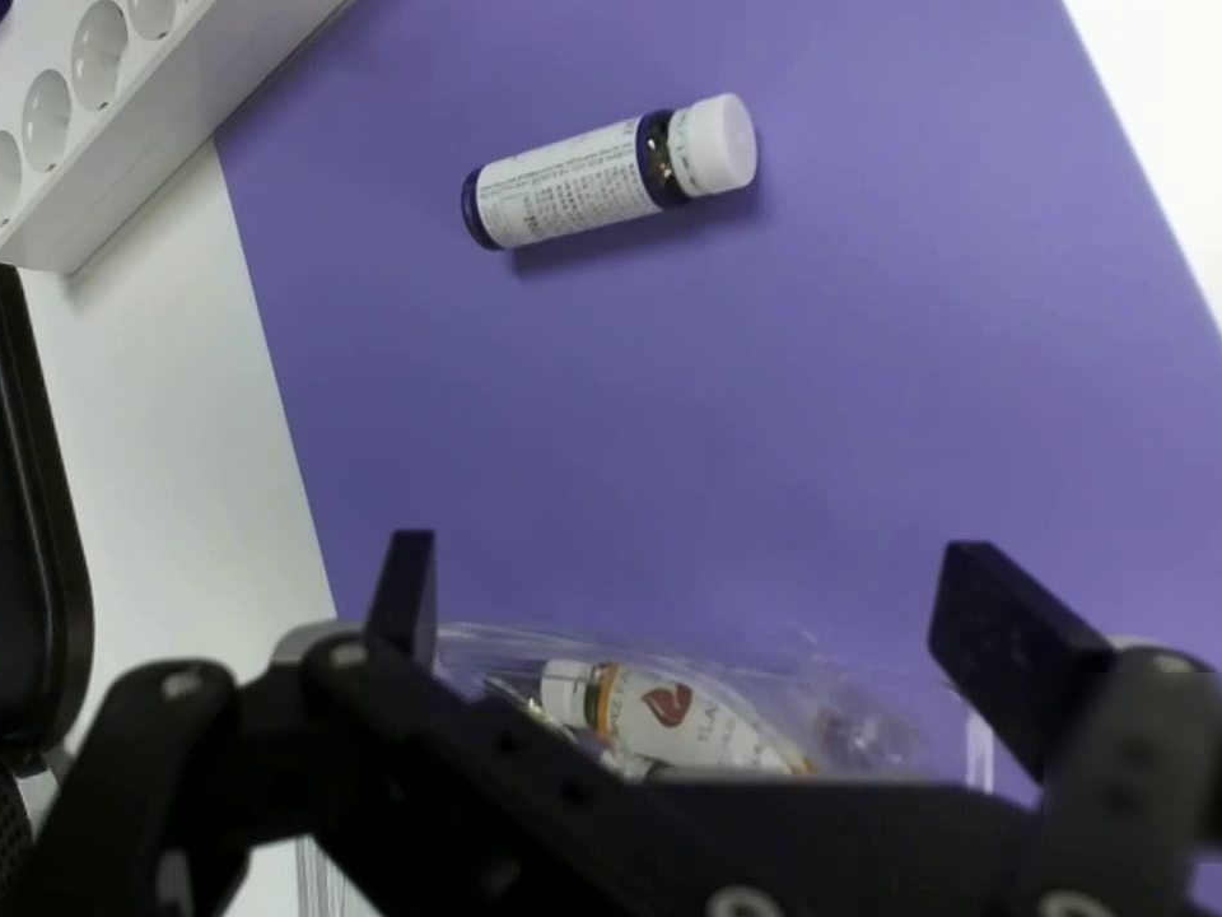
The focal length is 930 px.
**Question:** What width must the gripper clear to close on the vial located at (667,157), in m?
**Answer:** approx. 0.024 meters

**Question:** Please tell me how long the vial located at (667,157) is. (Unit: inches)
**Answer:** approx. 3.2 inches

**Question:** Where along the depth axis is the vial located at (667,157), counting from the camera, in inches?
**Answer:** approx. 9.0 inches

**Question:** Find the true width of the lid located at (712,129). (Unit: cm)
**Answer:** approx. 2.2 centimeters

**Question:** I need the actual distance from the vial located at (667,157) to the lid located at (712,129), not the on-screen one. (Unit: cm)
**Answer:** approx. 1.2 centimeters

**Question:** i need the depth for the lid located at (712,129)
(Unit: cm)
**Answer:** approx. 22.3 centimeters

